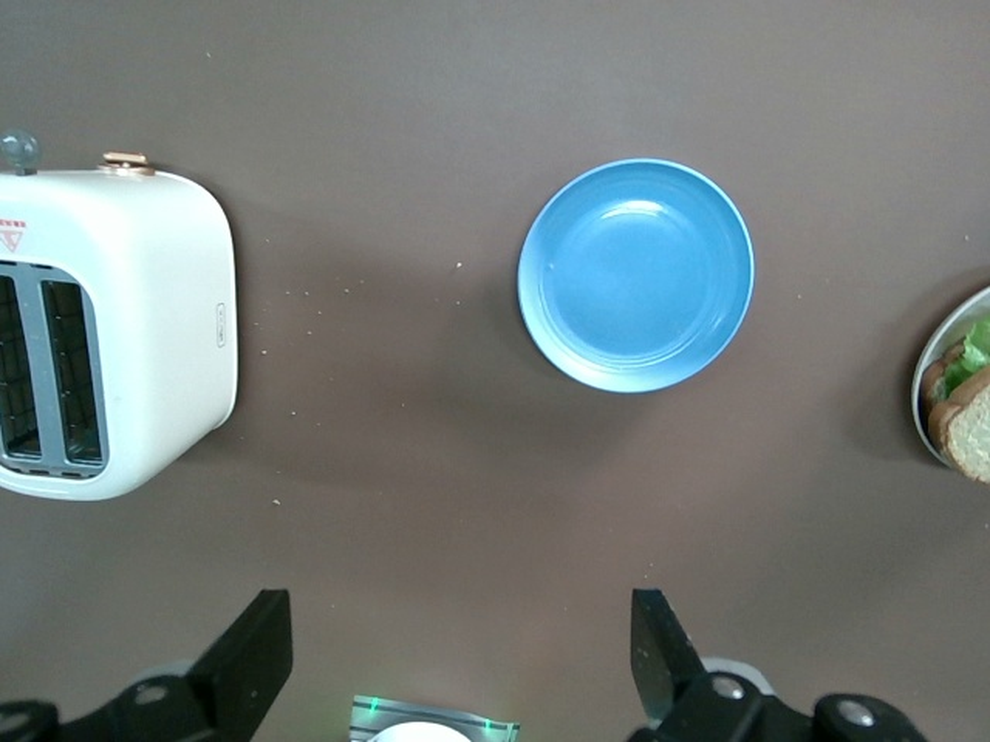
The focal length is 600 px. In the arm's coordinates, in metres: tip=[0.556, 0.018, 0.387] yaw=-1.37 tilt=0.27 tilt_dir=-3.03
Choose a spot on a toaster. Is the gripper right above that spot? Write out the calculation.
Toaster: at (118, 309)
Going straight down, the gripper lands at: (498, 293)
Error right in the picture ≈ -0.238 m
Error up in the picture ≈ 0.028 m (measured in the arm's xy plane; from this camera angle, the point appears below the landing spot)
Picture right, in the arm's axes = (cos(yaw), sin(yaw)) = (cos(-1.37), sin(-1.37)) = (0.199, -0.980)
Picture up, in the arm's axes = (-sin(yaw), cos(yaw)) = (0.980, 0.199)
Move = error right × picture right + error up × picture up = -0.238 × (0.199, -0.980) + 0.028 × (0.980, 0.199) = (-0.020, 0.239) m
Goal = tip + move = (0.556, 0.018) + (-0.020, 0.239) = (0.536, 0.257) m
Length of the move = √((-0.020)² + 0.239²) = 0.240 m
Lined up (within 0.02 m)? 0.240 ≥ 0.02, so no
